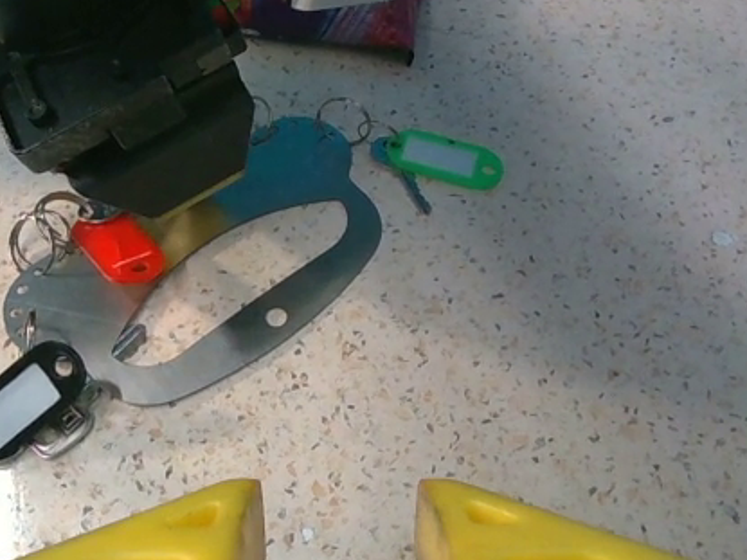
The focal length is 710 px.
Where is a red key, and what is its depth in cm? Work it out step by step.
Pixel: (117, 249)
Opposite edges: (96, 219), (149, 282)
Apparent size = √((149 − 96)² + (282 − 219)²) = 82 px
Real size ≈ 2.9 cm
Distance = focal length × real size ÷ apparent size = 710 × 2.9 ÷ 82 = 25.1 cm
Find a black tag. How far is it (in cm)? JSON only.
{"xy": [20, 406], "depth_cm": 23.0}
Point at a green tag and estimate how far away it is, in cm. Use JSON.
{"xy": [443, 157], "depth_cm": 29.1}
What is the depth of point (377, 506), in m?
0.216
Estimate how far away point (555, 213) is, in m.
0.280
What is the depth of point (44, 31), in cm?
17.2
